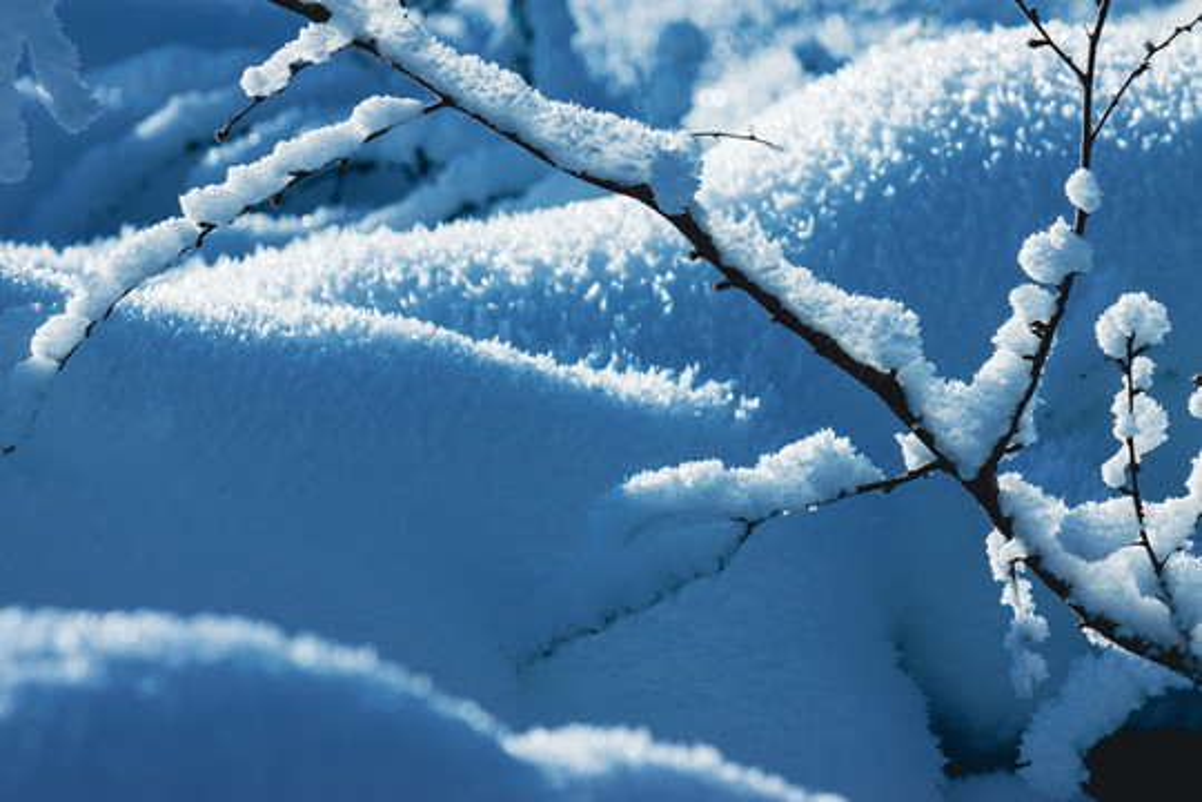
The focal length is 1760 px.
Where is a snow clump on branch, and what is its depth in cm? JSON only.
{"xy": [1056, 255], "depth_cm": 62.2}
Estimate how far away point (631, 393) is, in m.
0.874
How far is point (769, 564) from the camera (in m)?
0.811
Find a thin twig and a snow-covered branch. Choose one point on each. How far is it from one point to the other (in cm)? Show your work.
Thin twig: at (1136, 455), depth ≈ 65.3 cm
Snow-covered branch: at (693, 533), depth ≈ 68.5 cm
Gap in the image plane ≈ 16.5 cm
Depth gap = 68.5 - 65.3 = 3.2 cm
Straight-line distance = sqrt(gap in the image plane^2 + depth gap^2) = sqrt(16.5^2 + 3.2^2) = 16.8 cm
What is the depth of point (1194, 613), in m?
0.670
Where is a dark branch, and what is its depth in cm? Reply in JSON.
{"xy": [717, 566], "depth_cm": 67.9}
